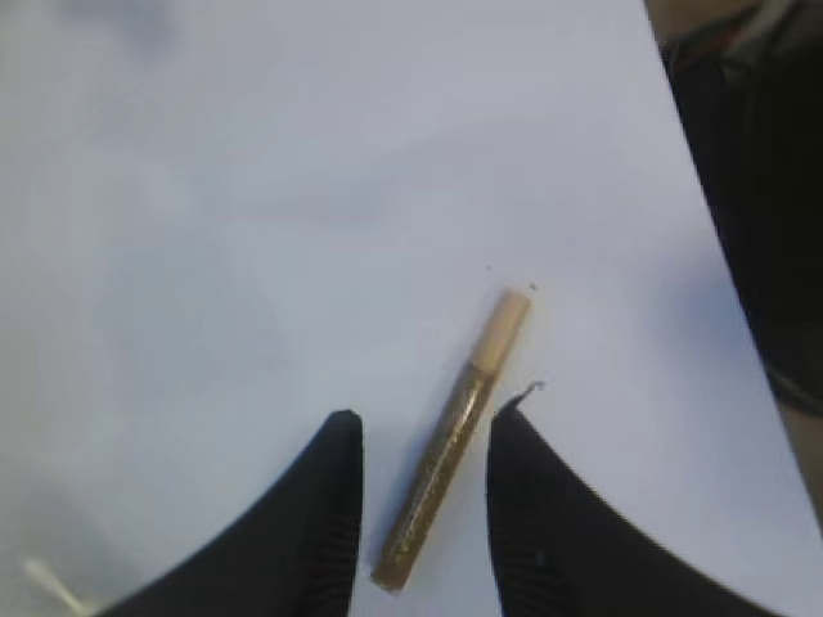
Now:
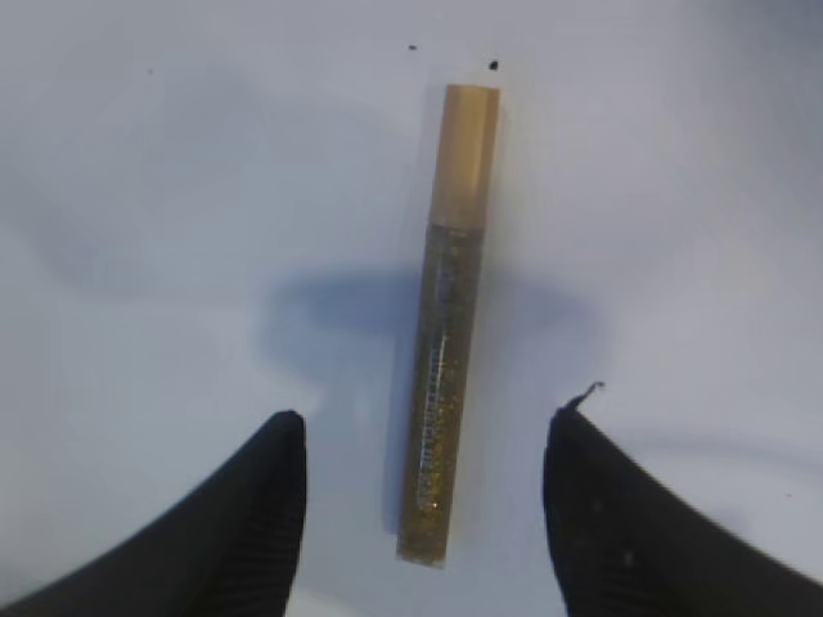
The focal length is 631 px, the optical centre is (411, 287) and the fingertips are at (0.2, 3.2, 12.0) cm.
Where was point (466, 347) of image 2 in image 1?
[463, 446]
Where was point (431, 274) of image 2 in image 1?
[458, 392]
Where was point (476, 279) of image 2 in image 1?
[484, 405]
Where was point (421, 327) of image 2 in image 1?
[440, 422]
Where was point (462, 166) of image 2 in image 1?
[497, 335]
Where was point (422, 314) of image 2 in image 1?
[443, 415]
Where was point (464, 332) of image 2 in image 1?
[466, 436]
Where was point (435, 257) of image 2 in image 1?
[463, 383]
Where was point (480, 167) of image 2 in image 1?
[507, 340]
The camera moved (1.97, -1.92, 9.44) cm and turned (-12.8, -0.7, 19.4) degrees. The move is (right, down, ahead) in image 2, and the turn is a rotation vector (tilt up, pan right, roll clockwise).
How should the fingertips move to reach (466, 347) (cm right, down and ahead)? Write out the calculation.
Same point in image 1: (463, 446)
Lens distortion: small
Corrected for the turn = (463, 446) rotated by (12.8, 0.7, -19.4) degrees = (494, 278)
Parallax in y = 278 − 347 = -69 px
Pixels from centre = 278 − 287 = -9 px
Depth = (focal length × move down − pixels from centre × move ahead) / parallax = (631 × (-1.92) − (-9) × 9.44) / (-69) = (-1211.52 − (-84.96)) / (-69) = -1126.56 / (-69) = 16.3 cm
Right of the camera = (x − centre x) × depth / focal length = (466 − 411) × 16.3 / 631 = 1.4 cm
Down from the camera = (y − centre y) × depth / focal length = (347 − 287) × 16.3 / 631 = 1.5 cm
Offset = (right, down, depth) − fingertips = (1.4, 1.5, 16.3) − (0.2, 3.2, 12.0) = (1.2, -1.7, 4.3) cm
Between the fingers? no
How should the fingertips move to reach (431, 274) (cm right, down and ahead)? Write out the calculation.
Same point in image 1: (458, 392)
Lens distortion: small
Corrected for the turn = (458, 392) rotated by (12.8, 0.7, -19.4) degrees = (474, 230)
Parallax in y = 230 − 274 = -44 px
Pixels from centre = 230 − 287 = -57 px
Depth = (focal length × move down − pixels from centre × move ahead) / parallax = (631 × (-1.92) − (-57) × 9.44) / (-44) = (-1211.52 − (-538.08)) / (-44) = -673.44 / (-44) = 15.3 cm
Right of the camera = (x − centre x) × depth / focal length = (431 − 411) × 15.3 / 631 = 0.5 cm
Down from the camera = (y − centre y) × depth / focal length = (274 − 287) × 15.3 / 631 = -0.3 cm
Offset = (right, down, depth) − fingertips = (0.5, -0.3, 15.3) − (0.2, 3.2, 12.0) = (0.3, -3.5, 3.3) cm
Between the fingers? no
